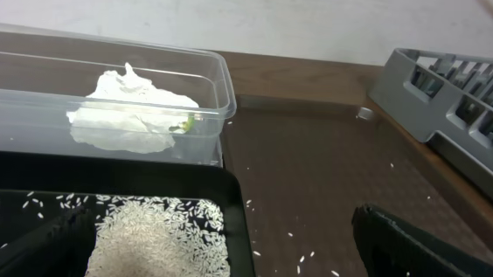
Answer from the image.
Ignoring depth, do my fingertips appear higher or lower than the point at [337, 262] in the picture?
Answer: higher
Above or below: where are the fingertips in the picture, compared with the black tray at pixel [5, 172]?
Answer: below
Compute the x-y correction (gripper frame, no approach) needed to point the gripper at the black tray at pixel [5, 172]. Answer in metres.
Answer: 0.192 metres to the left / 0.080 metres down
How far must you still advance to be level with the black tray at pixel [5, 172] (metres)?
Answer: 0.133 metres
